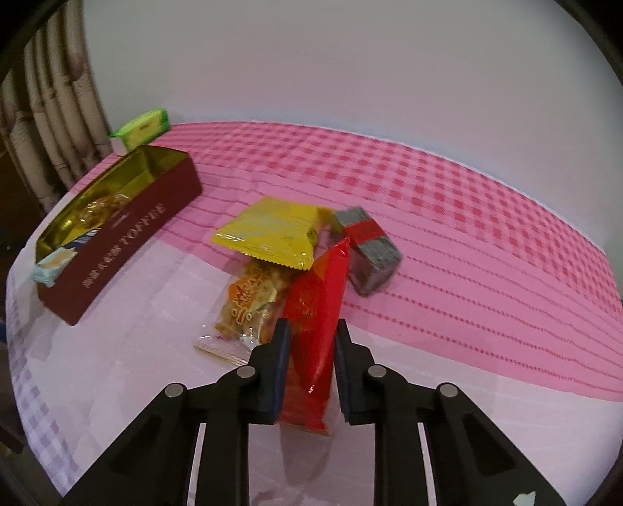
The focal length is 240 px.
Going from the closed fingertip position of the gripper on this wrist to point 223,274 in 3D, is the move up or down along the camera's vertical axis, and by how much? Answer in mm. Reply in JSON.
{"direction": "up", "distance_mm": 29}

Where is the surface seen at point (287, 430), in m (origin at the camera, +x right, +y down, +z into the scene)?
(-0.013, 0.098, 0.118)

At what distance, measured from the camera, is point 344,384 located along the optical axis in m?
0.075

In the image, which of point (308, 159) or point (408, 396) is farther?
point (308, 159)

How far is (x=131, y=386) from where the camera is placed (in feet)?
0.414

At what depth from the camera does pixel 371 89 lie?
277 mm

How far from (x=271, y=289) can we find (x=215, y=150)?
0.289 metres

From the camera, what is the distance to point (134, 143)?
37.5cm

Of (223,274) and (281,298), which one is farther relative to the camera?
(223,274)

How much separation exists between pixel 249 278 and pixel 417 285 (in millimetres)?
126

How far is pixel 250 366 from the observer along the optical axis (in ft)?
0.272

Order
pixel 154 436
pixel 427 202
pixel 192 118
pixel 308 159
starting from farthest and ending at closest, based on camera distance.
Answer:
1. pixel 192 118
2. pixel 308 159
3. pixel 427 202
4. pixel 154 436

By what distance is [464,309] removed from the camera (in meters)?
0.159

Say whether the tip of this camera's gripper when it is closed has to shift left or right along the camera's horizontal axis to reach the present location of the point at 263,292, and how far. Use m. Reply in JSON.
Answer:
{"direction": "left", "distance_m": 0.032}

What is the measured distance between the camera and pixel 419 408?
6.1 centimetres

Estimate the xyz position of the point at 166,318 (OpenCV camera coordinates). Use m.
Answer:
(-0.113, 0.043, 0.161)

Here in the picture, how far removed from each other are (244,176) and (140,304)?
18.7 centimetres

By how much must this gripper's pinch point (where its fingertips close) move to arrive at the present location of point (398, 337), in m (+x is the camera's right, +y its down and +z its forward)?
(0.059, 0.013, 0.022)

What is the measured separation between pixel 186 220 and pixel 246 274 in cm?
12.2

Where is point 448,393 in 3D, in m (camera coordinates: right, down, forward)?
(0.046, 0.043, 0.061)

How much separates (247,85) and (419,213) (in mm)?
377

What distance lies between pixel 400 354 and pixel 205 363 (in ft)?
0.432

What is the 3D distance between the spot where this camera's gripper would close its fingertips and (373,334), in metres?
0.050

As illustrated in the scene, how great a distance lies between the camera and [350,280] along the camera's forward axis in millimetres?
180

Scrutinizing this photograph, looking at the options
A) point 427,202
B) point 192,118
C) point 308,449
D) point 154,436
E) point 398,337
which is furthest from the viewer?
point 192,118

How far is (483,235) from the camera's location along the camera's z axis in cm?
20.4
